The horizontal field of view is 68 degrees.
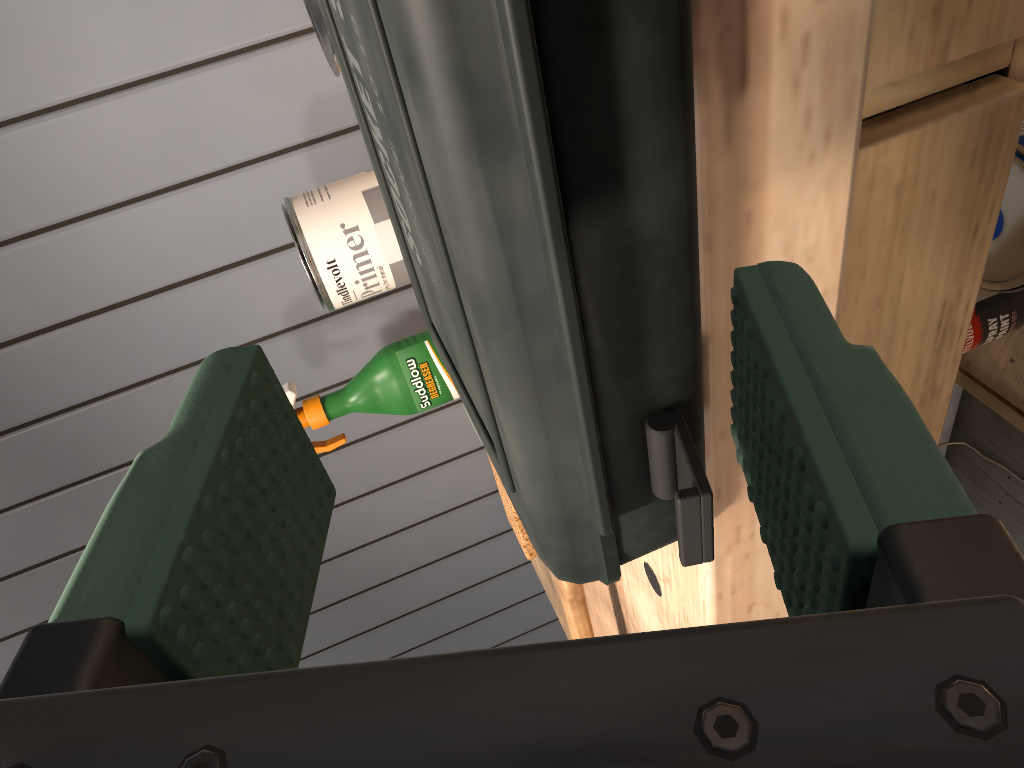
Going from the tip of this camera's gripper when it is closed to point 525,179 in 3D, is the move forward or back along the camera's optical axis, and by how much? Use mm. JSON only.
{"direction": "forward", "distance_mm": 32}

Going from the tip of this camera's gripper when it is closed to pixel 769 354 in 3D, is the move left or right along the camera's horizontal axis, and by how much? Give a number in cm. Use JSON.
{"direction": "right", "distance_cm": 3.4}

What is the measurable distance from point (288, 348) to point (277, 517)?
801 mm

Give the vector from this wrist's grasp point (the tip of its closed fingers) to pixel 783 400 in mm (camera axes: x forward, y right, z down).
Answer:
(-37, 34, 1)

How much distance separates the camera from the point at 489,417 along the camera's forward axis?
24.8 cm

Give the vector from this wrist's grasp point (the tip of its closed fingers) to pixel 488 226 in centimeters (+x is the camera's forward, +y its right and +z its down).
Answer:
(3.8, -0.5, -3.7)

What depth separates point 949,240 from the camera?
0.315 m

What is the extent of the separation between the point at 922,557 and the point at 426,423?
968 mm

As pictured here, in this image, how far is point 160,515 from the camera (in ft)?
0.316

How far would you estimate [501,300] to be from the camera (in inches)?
7.21

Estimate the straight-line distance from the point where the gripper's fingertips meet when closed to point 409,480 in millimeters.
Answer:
966

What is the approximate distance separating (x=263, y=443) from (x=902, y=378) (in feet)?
1.081

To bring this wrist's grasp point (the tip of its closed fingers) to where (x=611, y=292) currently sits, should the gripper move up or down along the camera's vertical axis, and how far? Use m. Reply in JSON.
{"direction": "up", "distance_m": 0.024}

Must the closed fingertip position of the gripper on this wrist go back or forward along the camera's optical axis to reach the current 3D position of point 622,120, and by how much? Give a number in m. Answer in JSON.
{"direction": "forward", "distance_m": 0.031}

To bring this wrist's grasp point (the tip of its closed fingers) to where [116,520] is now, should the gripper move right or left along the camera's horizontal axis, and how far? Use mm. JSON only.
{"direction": "left", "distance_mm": 50}

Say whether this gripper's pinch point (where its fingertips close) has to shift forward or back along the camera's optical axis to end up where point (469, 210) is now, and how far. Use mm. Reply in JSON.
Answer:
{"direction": "forward", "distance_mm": 36}

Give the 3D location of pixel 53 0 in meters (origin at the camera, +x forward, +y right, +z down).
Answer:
(0.624, -0.377, -0.315)

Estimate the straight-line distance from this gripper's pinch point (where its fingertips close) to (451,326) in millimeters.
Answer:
146

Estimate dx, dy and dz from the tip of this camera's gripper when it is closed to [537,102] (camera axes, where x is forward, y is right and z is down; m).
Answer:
(0.016, 0.005, -0.056)

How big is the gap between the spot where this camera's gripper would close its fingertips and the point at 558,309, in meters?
0.054
